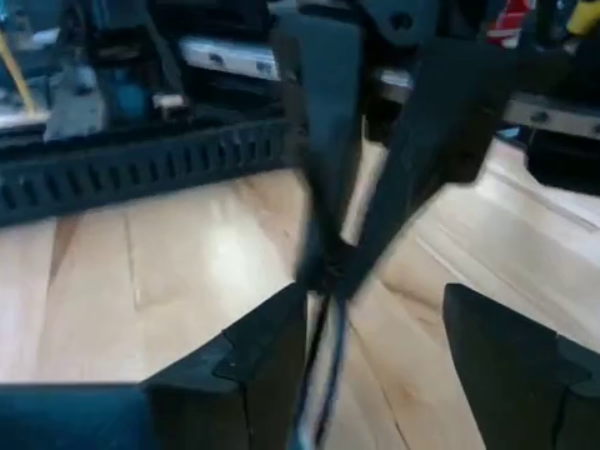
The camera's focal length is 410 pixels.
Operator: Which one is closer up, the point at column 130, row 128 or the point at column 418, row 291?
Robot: The point at column 418, row 291, by the look of it.
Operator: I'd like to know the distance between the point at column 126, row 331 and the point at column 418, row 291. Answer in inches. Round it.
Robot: It comes to 7 inches.
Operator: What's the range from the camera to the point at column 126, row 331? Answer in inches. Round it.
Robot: Its depth is about 9 inches.
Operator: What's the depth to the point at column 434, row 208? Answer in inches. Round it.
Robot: The depth is 13 inches.
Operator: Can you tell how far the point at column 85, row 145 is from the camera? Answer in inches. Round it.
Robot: Roughly 13 inches.
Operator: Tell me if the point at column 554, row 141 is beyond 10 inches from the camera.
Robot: no
